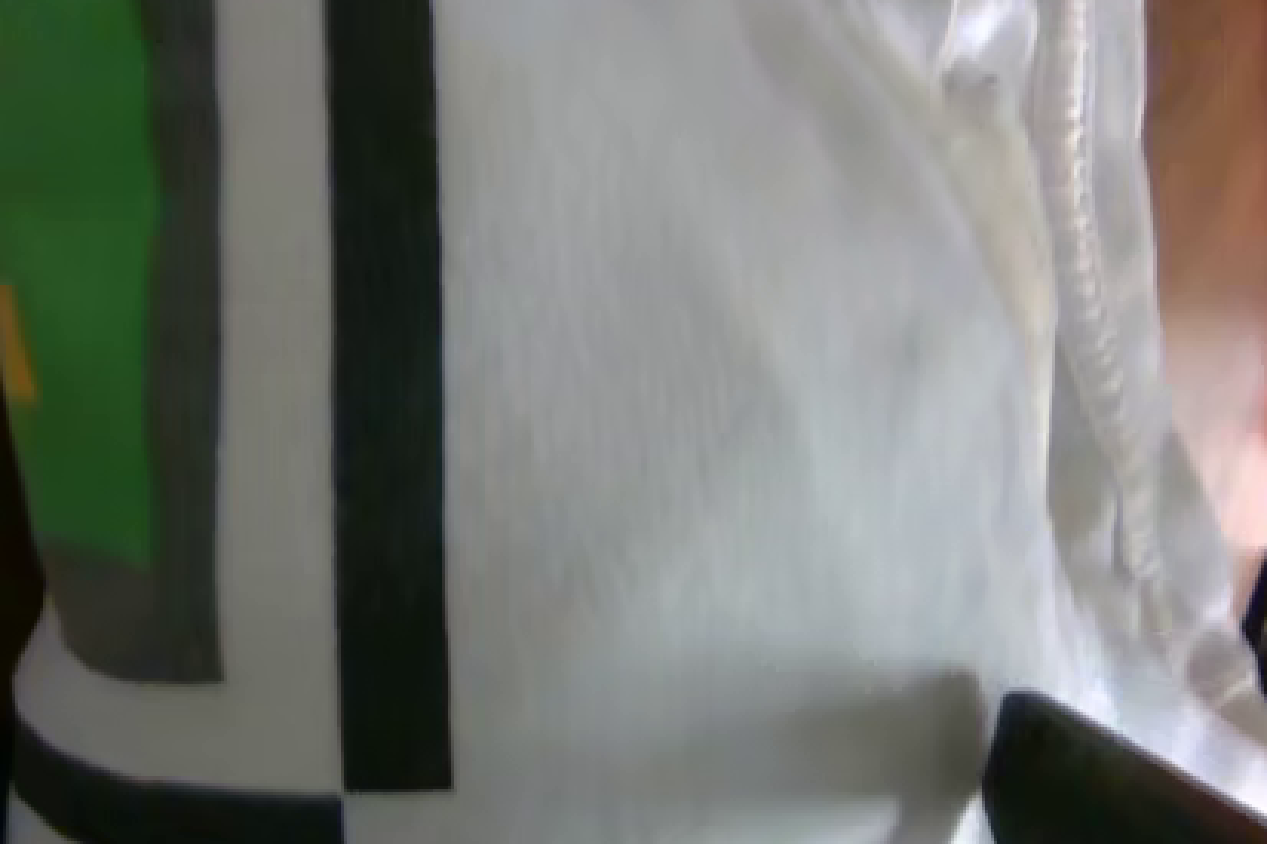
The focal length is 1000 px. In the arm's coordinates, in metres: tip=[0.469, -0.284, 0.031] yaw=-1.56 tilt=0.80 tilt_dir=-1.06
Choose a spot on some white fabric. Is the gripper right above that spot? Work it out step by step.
White fabric: pixel (829, 514)
Where the gripper would land: (528, 750)
Offset right in the image ≈ 0.034 m
Offset up in the image ≈ 0.021 m
Image right, in the arm's axes = (cos(yaw), sin(yaw)) = (cos(-1.56), sin(-1.56)) = (0.011, -1.000)
Image up, in the arm's axes = (-sin(yaw), cos(yaw)) = (1.000, 0.011)
Move = offset right × image right + offset up × image up = 0.034 × (0.011, -1.000) + 0.021 × (1.000, 0.011) = (0.021, -0.034) m
New position = tip + move = (0.469, -0.284) + (0.021, -0.034) = (0.490, -0.318) m
Length of the move = √(0.021² + (-0.034)²) = 0.040 m
Lined up (within 0.02 m)? 0.040 ≥ 0.02, so no
